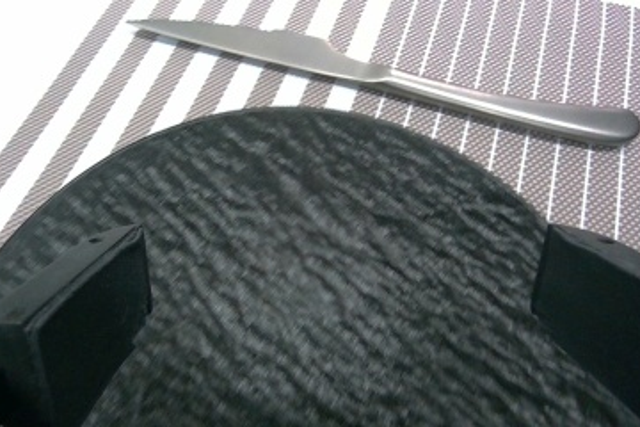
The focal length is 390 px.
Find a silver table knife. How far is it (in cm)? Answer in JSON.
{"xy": [592, 125], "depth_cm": 15.9}
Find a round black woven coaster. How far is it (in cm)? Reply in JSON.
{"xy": [344, 246], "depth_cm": 13.4}
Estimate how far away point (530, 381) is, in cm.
11.6
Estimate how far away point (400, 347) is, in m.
0.122
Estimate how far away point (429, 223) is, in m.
0.132
